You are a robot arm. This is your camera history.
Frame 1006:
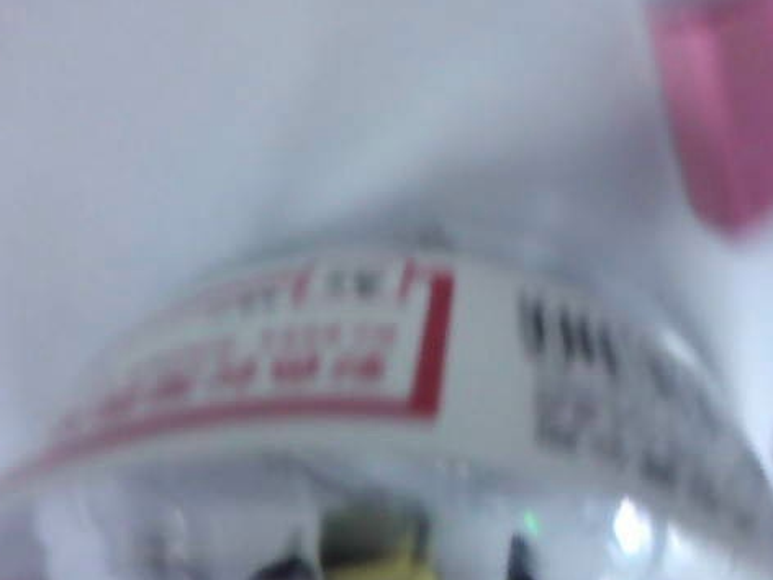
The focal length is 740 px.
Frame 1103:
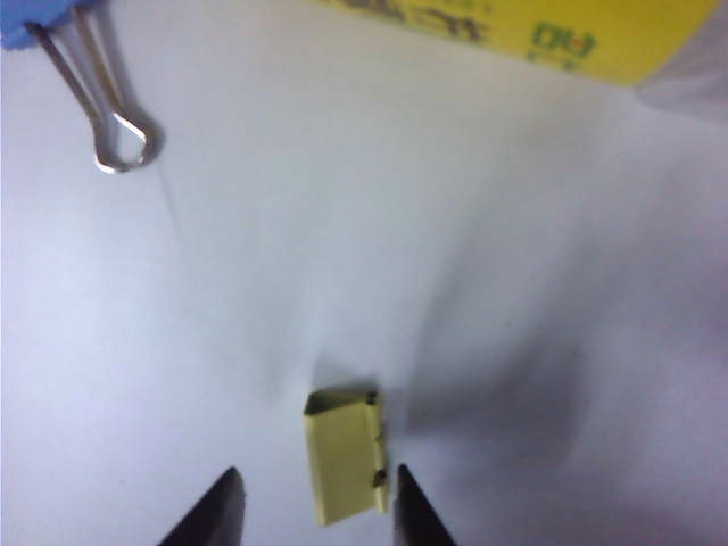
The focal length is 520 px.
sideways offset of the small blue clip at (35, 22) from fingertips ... 6.2 centimeters to the left
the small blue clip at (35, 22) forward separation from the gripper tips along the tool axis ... 5.6 centimeters
